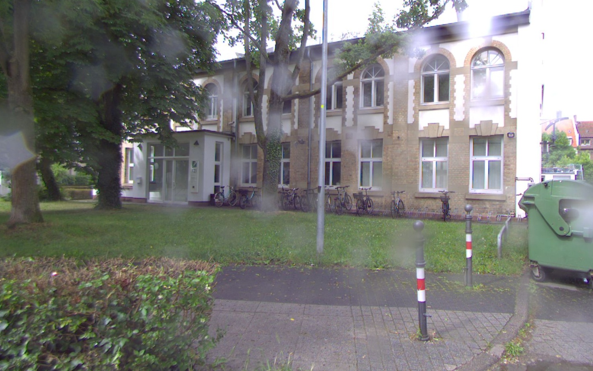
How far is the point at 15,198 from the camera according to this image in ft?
28.9

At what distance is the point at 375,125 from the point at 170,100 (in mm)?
8777

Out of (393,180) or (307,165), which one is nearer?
(393,180)

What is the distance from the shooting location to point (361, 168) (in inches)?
751

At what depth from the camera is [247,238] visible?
7.81 meters

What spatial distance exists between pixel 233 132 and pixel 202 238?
15.3 m

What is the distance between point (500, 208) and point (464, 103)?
433 cm

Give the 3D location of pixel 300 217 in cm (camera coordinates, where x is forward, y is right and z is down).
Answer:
(1152, 15, 88)

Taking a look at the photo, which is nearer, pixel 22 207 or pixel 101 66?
pixel 22 207

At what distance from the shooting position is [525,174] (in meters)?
14.6

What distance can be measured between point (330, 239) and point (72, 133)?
9.99 meters

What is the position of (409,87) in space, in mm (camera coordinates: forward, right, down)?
(17042, 4963, -4150)

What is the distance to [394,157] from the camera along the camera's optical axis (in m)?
17.3

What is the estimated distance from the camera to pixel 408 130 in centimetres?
1703

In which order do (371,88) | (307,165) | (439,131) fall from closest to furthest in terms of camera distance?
(439,131)
(371,88)
(307,165)

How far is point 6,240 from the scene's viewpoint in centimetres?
721

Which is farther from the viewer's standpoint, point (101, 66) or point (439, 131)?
point (439, 131)

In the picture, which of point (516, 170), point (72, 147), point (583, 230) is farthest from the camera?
point (516, 170)

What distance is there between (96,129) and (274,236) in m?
8.42

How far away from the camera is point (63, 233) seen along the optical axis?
27.7ft

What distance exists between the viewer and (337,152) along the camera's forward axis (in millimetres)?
23316

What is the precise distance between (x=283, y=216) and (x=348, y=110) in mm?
8693

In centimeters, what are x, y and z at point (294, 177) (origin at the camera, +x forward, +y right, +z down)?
(2008, -5, -39)
